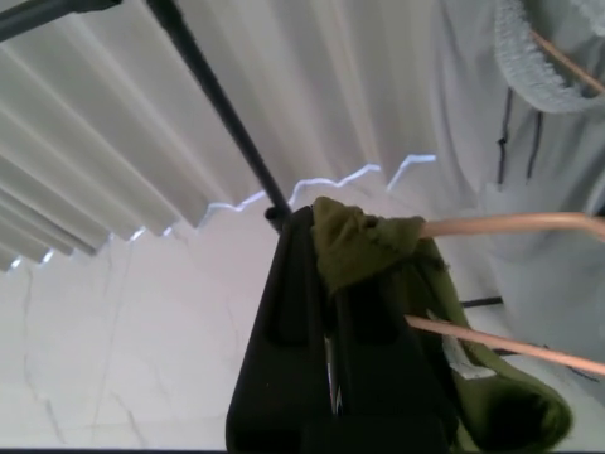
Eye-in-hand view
Is pixel 93,357 nearer than 100 inches to the camera or not? (Y/N)
Y
What's the distance to pixel 73,179 from the camera position (inches)?
Approximately 55.0 inches.
Looking at this photo, what's the depth of pixel 424,110 (inches)?
The camera is 50.9 inches from pixel 424,110.
Distance between pixel 59,87 and pixel 424,110 please
(Unit: inches)
Approximately 42.4 inches.
